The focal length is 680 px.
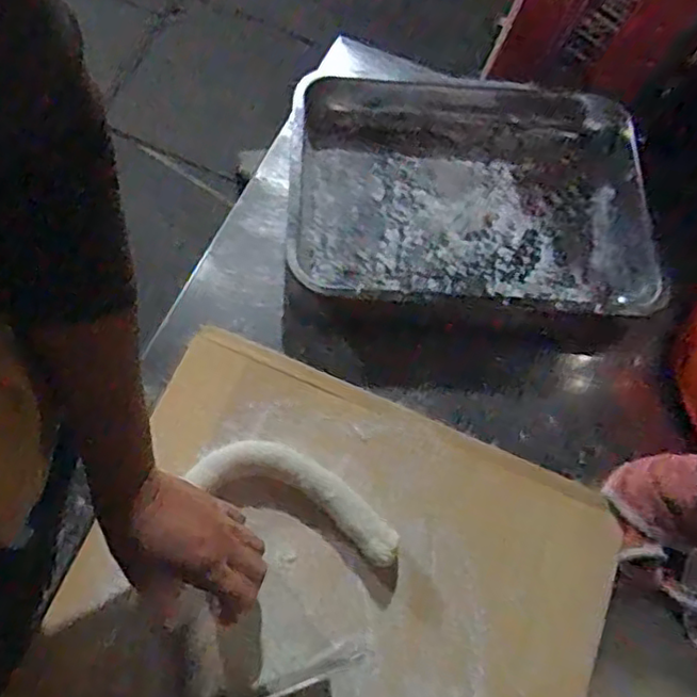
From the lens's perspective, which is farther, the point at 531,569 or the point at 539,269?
the point at 539,269

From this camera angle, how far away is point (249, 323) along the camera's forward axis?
25.52 inches

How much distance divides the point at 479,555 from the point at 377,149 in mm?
410

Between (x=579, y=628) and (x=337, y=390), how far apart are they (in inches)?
10.18

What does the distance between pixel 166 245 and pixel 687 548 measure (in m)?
0.538

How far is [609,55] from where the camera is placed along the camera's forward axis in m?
0.831

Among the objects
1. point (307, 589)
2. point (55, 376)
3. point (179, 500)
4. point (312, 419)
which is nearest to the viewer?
point (55, 376)

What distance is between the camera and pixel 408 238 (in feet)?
2.249

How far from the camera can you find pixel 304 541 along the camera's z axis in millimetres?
538

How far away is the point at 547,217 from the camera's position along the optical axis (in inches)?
28.12

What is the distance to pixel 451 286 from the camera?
672 millimetres

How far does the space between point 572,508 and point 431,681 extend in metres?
0.177

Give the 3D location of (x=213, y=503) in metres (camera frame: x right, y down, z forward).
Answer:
(-0.101, 0.115, 0.496)

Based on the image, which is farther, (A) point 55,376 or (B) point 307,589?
(B) point 307,589

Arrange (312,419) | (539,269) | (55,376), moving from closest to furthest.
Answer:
1. (55,376)
2. (312,419)
3. (539,269)

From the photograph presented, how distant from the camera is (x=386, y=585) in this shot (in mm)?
532

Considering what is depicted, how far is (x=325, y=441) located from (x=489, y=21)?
1.776 feet

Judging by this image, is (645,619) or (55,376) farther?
(645,619)

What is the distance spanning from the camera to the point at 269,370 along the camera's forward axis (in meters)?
0.593

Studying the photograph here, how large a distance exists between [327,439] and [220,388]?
10.3cm

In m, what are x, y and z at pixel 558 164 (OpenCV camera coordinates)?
(0.211, -0.188, 0.732)

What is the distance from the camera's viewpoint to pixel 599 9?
29.14 inches

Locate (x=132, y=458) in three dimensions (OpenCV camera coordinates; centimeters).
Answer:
(-14.3, 7.3, 43.4)
